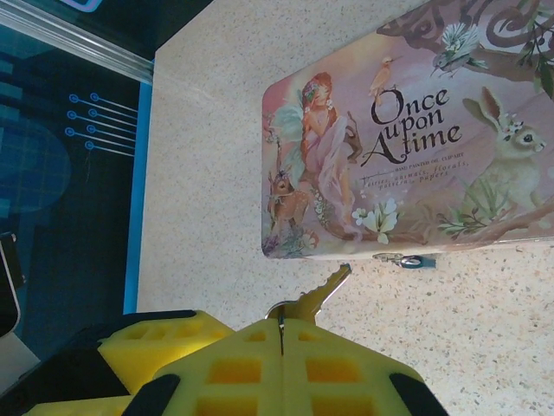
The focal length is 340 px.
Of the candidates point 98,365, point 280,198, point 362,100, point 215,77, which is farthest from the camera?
point 215,77

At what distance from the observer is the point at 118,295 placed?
729mm

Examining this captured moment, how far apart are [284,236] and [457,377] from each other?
18.4 centimetres

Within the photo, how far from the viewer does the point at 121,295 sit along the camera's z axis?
2.411 ft

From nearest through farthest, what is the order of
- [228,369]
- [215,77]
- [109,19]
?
[228,369], [215,77], [109,19]

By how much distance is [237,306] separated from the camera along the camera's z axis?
46.6 cm

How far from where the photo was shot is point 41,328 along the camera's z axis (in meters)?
0.62

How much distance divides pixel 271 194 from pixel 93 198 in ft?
1.80

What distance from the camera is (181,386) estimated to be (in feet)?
0.20

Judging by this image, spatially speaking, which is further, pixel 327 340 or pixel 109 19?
pixel 109 19

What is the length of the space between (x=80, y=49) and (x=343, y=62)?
669mm

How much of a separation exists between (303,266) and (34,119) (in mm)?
613

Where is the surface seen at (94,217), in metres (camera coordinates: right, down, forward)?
(-0.388, 0.012, 0.713)

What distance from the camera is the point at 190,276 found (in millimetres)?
553

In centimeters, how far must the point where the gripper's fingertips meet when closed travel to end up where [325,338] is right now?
1.8

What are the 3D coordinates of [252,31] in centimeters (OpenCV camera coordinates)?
(-4.0, -28.0, 52.4)

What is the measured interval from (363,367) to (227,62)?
577mm

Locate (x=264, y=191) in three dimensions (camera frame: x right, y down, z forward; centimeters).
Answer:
(-1.3, -2.0, 33.2)

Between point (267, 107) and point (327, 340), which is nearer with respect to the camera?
point (327, 340)

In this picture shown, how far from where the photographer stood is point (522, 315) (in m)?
0.25

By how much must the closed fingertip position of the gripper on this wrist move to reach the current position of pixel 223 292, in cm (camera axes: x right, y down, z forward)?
(-8.0, 8.2, 39.7)

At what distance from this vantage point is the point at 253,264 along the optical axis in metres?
0.46

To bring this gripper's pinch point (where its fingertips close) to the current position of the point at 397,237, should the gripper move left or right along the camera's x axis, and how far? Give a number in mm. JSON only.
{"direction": "right", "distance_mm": 82}

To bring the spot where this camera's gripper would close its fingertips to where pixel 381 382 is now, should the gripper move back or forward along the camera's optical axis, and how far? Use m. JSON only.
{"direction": "back", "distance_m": 0.032}

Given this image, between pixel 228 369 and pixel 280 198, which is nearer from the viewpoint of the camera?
pixel 228 369

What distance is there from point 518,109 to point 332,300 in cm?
24.3

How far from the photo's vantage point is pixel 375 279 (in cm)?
33.4
